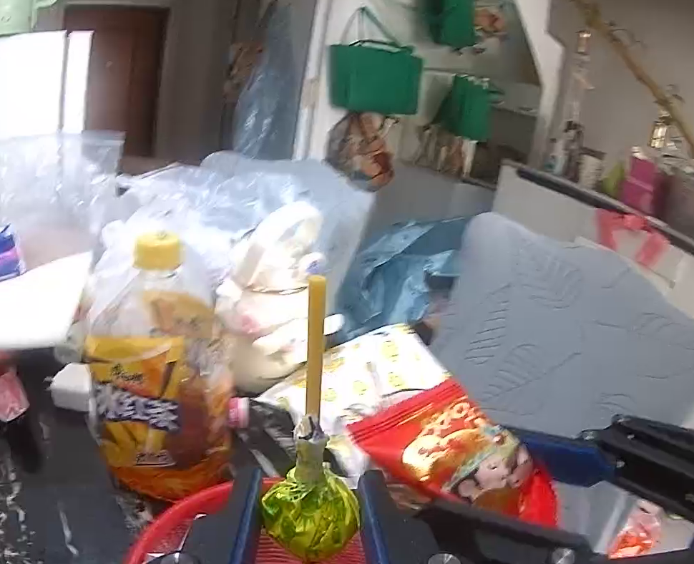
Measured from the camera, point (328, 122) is 193 cm away.
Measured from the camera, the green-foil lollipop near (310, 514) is 9 cm away.
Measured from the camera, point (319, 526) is 9 cm away.
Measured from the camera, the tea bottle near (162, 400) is 24 cm away.
